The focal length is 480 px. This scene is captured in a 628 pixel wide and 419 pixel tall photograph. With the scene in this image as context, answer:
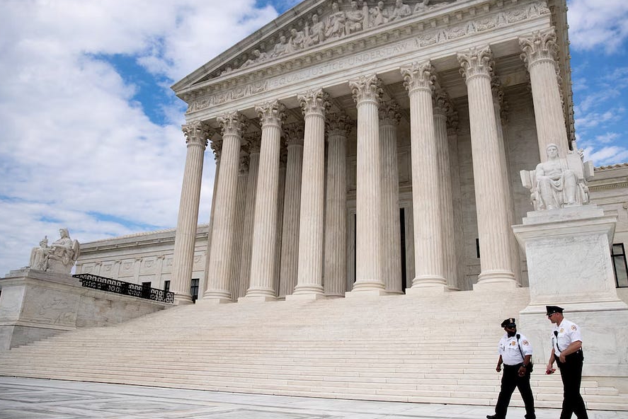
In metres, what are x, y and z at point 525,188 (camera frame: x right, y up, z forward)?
(12.51, 1.24, 28.10)

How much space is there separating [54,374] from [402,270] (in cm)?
2152

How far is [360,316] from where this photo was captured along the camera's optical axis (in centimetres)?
1927

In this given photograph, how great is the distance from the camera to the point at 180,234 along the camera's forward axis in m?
30.9

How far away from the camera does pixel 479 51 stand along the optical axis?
24.0 metres

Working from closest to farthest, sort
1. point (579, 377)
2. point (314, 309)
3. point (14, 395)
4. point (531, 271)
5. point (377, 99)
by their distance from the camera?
1. point (579, 377)
2. point (14, 395)
3. point (531, 271)
4. point (314, 309)
5. point (377, 99)

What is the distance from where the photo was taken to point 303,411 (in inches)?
324

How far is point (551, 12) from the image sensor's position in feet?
78.1

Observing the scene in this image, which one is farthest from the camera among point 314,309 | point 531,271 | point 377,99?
point 377,99

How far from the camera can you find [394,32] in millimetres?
26447

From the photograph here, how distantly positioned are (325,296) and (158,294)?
1256cm

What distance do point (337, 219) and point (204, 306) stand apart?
30.5ft

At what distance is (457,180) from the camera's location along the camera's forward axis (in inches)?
1183

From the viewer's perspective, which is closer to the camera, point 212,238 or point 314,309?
point 314,309

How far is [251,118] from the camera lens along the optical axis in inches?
1290

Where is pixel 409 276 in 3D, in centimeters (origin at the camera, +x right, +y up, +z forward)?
(614, -429, 3074)

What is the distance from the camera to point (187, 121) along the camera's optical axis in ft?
109

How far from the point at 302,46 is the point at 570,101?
691 inches

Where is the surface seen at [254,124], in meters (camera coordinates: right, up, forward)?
(-4.18, 6.01, 33.78)

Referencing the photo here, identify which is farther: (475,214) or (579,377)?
(475,214)

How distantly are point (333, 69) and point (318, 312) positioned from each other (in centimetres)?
1467

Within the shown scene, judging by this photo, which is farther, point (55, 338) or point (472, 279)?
point (472, 279)

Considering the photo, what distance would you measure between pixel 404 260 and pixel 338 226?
562cm
